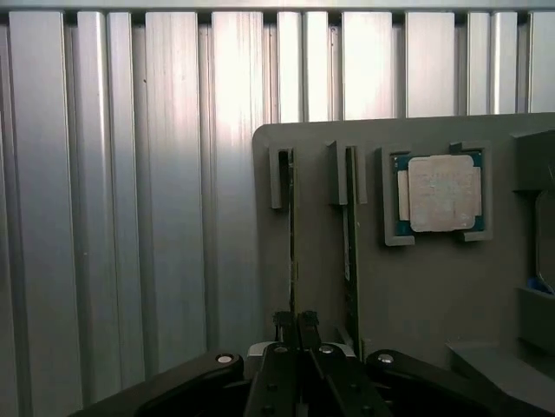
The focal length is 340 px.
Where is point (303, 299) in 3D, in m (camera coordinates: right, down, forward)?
(0.016, 0.052, 0.205)

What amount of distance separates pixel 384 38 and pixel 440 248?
0.133 meters

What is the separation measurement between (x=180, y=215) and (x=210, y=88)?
0.080 metres

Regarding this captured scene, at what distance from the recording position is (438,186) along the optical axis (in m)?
0.193

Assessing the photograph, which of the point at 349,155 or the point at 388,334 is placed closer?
the point at 349,155

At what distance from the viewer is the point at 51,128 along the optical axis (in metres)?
0.204

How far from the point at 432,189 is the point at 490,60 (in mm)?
98

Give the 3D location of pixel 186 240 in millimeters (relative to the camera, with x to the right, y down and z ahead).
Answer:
(-56, 17, 210)

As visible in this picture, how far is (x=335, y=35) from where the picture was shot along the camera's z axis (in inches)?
8.31

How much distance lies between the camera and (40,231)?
206 mm

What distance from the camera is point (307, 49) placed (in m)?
0.209

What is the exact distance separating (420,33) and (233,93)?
0.400 feet

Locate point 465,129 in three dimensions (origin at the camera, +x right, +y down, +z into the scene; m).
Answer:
(0.115, -0.051, 0.207)

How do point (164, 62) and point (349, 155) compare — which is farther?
point (164, 62)

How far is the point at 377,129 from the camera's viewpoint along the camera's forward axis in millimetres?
204

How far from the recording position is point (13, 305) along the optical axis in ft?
0.682

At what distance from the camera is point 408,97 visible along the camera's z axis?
0.211 metres

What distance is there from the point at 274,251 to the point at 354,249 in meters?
0.049

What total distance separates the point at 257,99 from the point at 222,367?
16.0 centimetres

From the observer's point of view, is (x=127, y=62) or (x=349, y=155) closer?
(x=349, y=155)

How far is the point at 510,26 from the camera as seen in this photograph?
213mm
